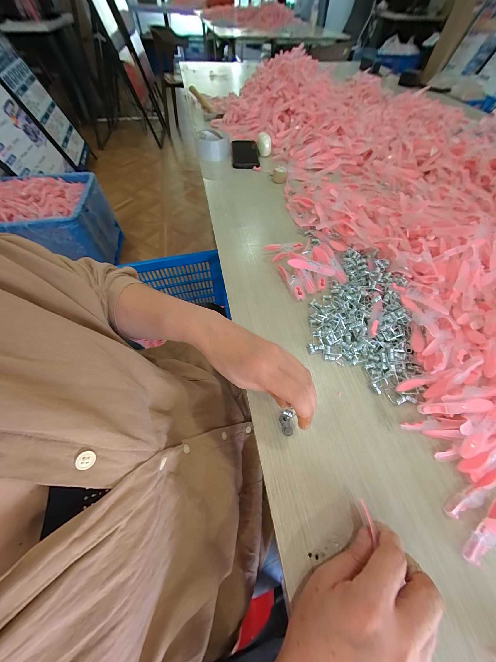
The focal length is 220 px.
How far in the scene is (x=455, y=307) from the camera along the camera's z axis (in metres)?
0.325

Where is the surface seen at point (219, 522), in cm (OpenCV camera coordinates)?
(-3.6, 24.0, 27.1)

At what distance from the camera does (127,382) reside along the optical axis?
20.4 centimetres

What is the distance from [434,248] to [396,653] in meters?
0.473

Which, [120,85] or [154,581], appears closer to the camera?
[154,581]

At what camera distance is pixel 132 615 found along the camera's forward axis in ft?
0.460

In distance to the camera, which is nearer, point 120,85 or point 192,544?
point 192,544

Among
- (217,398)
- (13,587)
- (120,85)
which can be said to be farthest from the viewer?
(120,85)

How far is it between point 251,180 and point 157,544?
0.688m

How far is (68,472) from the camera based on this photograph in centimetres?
14.2

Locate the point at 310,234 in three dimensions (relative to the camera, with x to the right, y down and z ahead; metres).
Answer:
(0.129, -0.200, 0.447)

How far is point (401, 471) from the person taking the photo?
0.238m

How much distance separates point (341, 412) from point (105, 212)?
146.9cm

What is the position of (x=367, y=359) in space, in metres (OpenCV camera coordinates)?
(0.166, 0.040, 0.302)

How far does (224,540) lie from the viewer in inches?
10.48

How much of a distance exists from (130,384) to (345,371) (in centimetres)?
26.4

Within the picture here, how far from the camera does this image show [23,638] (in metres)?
0.103

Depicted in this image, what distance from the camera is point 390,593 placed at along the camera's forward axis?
0.152 m

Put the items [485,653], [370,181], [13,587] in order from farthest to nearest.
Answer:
1. [370,181]
2. [485,653]
3. [13,587]

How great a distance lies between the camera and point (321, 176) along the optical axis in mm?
574

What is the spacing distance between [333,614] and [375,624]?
0.086ft

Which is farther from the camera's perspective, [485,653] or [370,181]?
[370,181]

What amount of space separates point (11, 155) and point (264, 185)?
1.441 m
